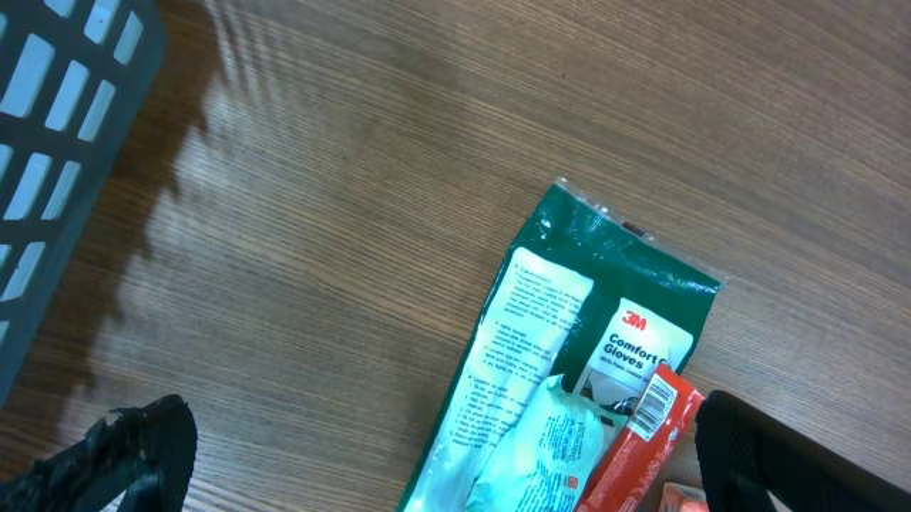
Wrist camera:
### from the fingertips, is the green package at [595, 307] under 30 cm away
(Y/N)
Y

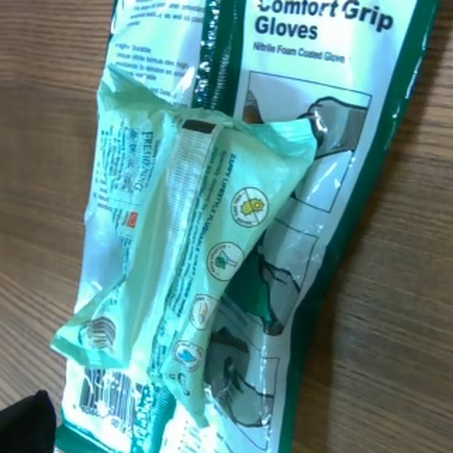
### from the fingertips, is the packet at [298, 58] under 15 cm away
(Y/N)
Y

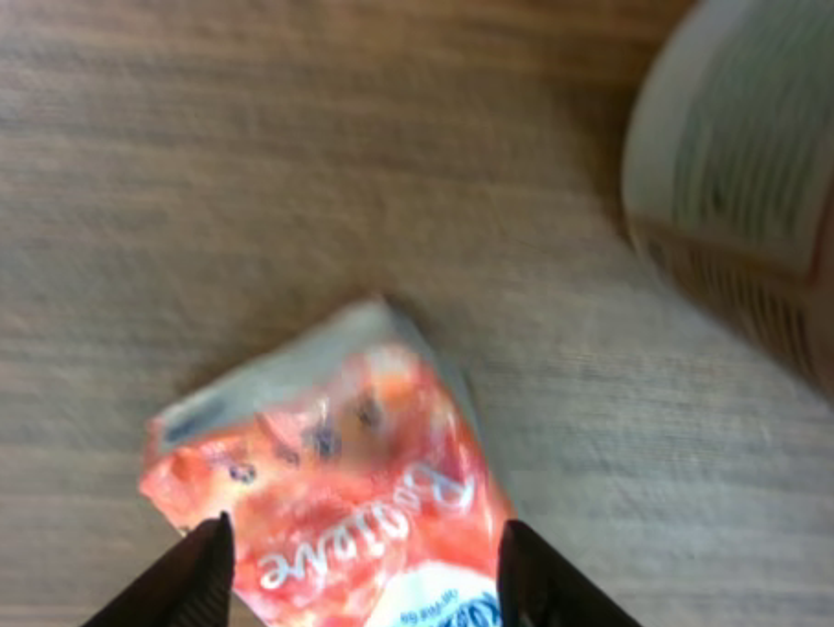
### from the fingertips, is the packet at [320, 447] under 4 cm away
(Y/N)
Y

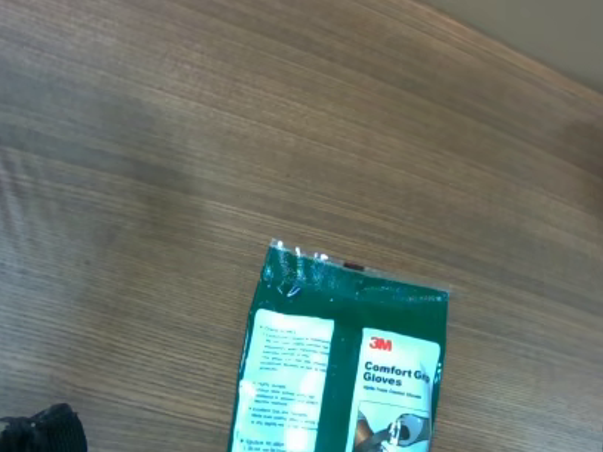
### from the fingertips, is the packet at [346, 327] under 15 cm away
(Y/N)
N

